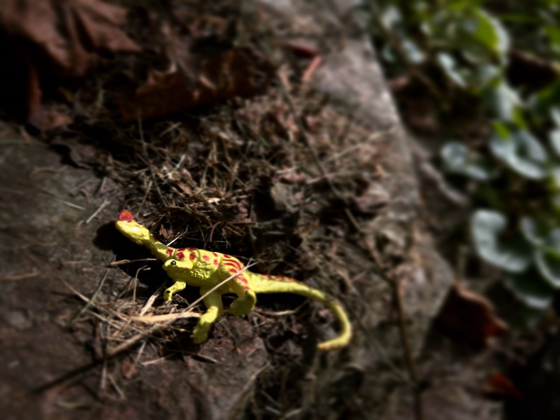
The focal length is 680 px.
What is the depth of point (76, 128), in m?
0.187
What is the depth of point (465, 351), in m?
0.287
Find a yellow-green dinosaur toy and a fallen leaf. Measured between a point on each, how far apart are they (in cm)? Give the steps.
Yellow-green dinosaur toy: pixel (215, 273), depth ≈ 16.0 cm
Fallen leaf: pixel (207, 88), depth ≈ 20.4 cm
Gap across the image ≈ 5.2 cm
Depth gap = 20.4 − 16.0 = 4.4 cm
Straight-line distance = √(gap across the image² + depth gap²) = √(5.2² + 4.4²) = 6.8 cm
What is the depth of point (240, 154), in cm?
19.0
